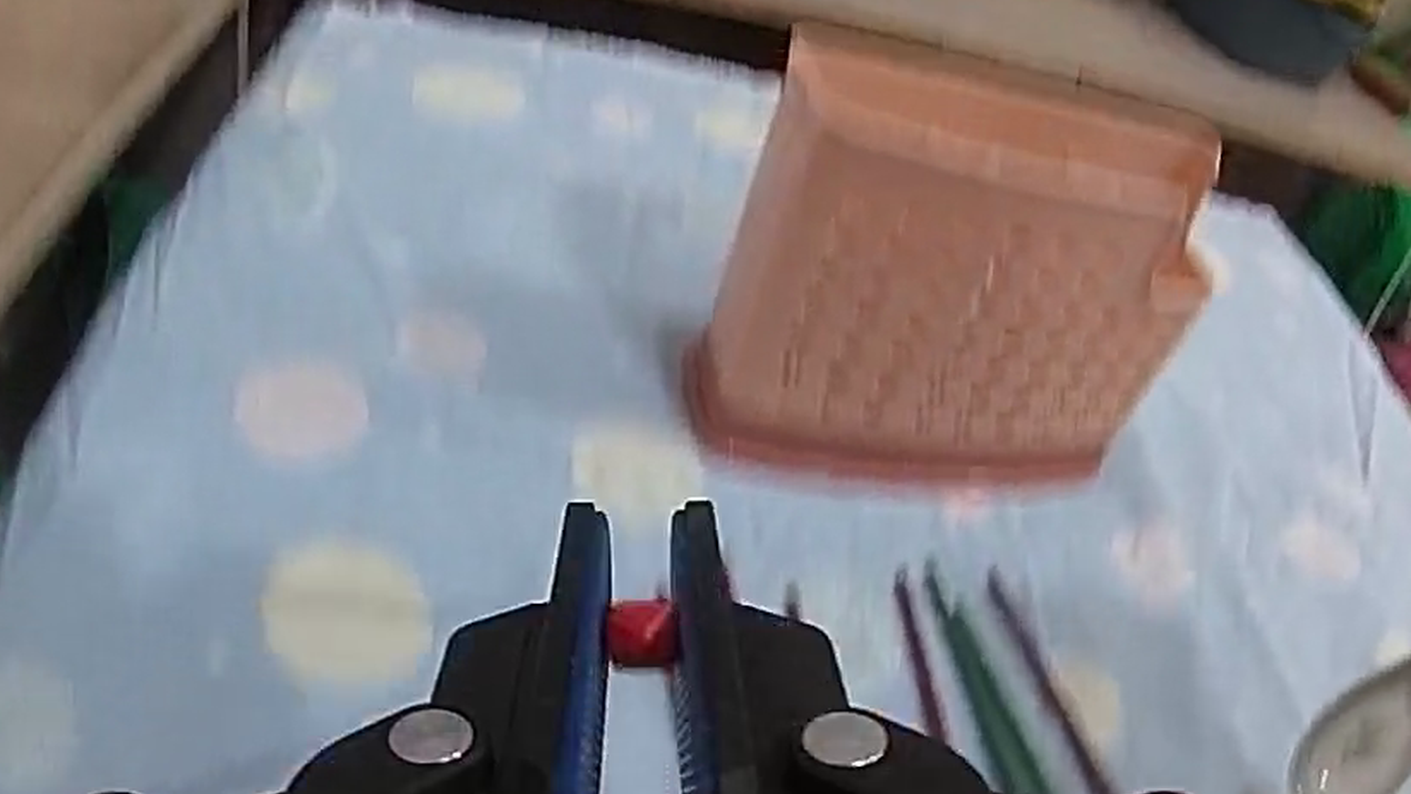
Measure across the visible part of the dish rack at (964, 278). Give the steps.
Physical span ≈ 15.7 cm
Edges: (912, 480), (1009, 76)
Apparent span = √((1009 − 912)² + (480 − 76)²) = 415 px
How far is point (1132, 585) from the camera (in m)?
0.37
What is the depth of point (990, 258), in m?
0.34
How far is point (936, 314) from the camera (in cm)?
35.0
